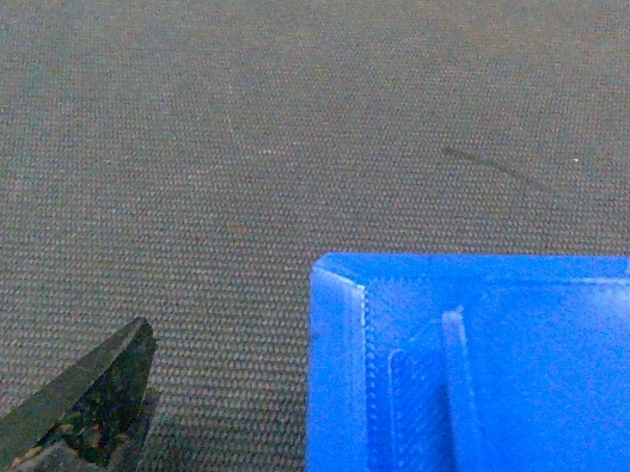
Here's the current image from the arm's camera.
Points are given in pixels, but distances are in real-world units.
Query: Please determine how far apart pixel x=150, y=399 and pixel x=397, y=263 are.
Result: 2.4 inches
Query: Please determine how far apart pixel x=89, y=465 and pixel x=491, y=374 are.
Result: 2.3 inches
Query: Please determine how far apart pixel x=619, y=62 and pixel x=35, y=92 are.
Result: 9.2 inches
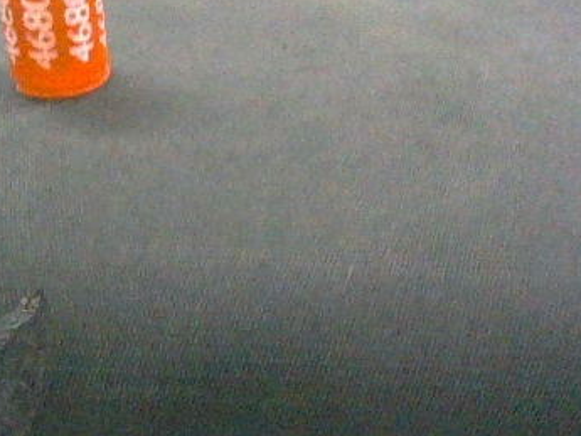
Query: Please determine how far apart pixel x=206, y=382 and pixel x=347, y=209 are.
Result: 3.1 inches
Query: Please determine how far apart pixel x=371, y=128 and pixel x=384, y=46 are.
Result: 4.1 inches
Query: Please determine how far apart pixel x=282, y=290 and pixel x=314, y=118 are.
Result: 4.2 inches
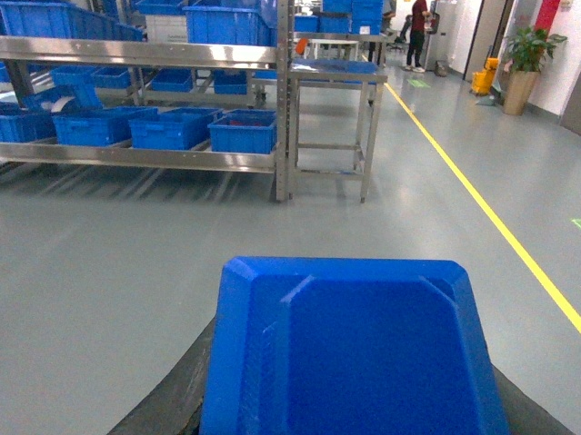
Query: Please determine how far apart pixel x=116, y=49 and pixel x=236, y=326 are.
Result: 83.7 inches
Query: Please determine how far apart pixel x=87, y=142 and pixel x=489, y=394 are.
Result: 98.4 inches
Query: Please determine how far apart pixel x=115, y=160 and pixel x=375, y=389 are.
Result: 91.7 inches
